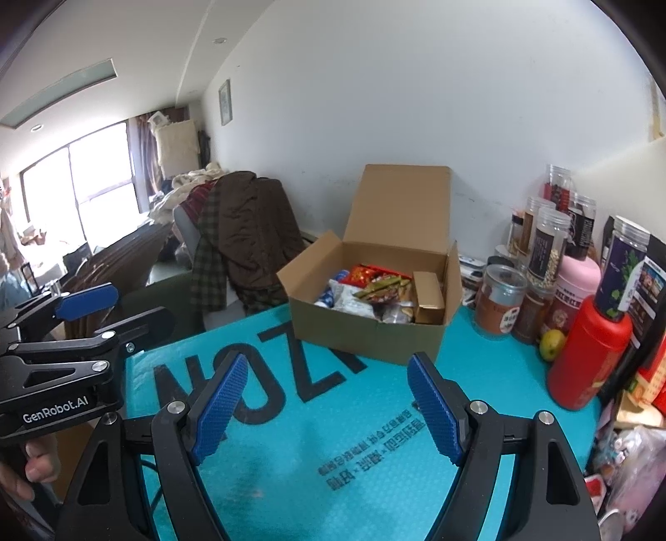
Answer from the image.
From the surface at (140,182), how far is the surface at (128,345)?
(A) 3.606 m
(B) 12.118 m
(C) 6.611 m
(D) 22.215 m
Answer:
(A)
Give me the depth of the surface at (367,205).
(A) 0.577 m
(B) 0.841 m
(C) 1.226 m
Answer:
(A)
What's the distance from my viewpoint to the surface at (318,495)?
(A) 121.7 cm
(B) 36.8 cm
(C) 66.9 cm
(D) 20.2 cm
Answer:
(D)
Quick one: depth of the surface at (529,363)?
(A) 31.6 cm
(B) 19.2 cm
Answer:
(A)
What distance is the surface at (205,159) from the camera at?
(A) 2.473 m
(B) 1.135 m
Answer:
(A)
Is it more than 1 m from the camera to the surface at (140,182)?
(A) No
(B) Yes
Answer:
(B)
